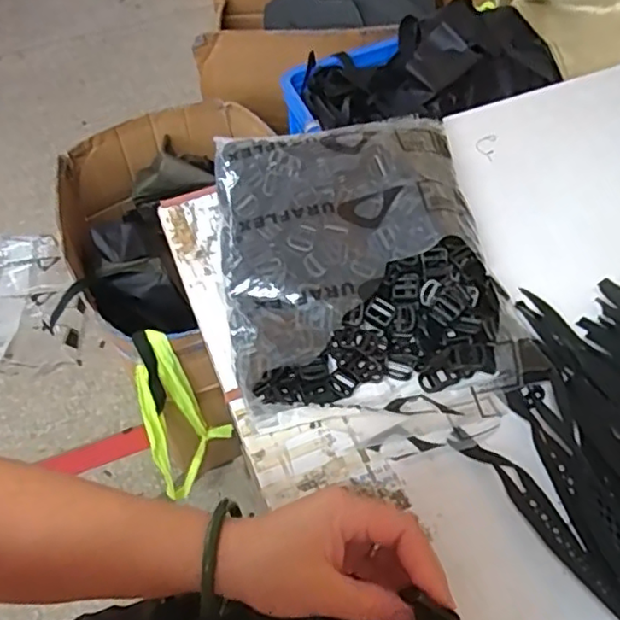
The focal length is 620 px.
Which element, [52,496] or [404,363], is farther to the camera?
[404,363]

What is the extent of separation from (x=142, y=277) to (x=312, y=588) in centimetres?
82.4

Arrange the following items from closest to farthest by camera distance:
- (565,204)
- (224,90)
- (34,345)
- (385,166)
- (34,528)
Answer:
(34,528) < (385,166) < (565,204) < (224,90) < (34,345)

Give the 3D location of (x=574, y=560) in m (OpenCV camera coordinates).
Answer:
(0.194, 0.184, 0.453)

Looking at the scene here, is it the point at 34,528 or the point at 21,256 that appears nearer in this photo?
the point at 34,528

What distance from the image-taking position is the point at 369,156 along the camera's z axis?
0.642 m

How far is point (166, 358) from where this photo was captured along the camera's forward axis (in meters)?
0.901

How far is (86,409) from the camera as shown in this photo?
53.86 inches

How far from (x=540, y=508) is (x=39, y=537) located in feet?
1.174

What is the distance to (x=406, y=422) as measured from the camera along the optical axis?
1.763 feet

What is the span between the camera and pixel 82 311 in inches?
56.82

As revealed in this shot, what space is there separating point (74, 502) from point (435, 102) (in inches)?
34.19

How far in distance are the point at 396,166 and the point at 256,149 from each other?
14.9cm

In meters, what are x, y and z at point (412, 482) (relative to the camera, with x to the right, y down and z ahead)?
(0.085, 0.144, 0.513)

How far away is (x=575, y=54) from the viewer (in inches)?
43.95

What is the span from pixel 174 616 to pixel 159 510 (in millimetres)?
123

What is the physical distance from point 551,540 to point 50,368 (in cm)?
122.0

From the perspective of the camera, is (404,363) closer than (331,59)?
Yes

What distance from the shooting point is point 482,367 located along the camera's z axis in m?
0.551

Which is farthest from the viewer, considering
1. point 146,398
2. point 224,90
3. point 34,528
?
point 224,90

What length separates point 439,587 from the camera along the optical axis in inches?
13.36

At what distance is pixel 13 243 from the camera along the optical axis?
1.497 metres

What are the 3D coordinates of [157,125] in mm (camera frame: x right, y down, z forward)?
(-301, -365, 1217)
